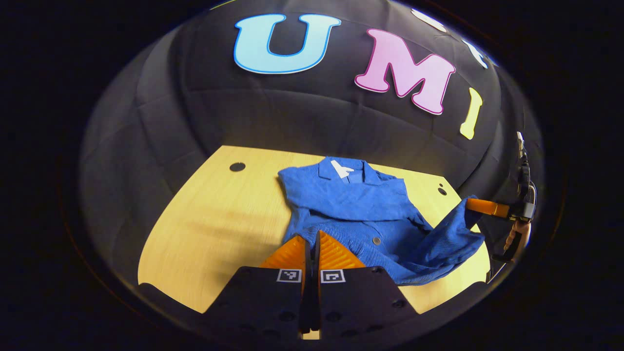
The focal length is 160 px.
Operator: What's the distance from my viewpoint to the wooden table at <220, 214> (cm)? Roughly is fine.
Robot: ~32 cm.
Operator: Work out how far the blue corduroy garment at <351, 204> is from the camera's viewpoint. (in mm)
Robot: ~375 mm.
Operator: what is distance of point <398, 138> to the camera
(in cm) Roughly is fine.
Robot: ~52 cm.
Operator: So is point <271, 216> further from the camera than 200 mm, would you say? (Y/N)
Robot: Y.
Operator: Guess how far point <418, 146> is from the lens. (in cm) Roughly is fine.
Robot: ~53 cm.
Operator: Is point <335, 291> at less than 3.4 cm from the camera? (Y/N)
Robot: N.
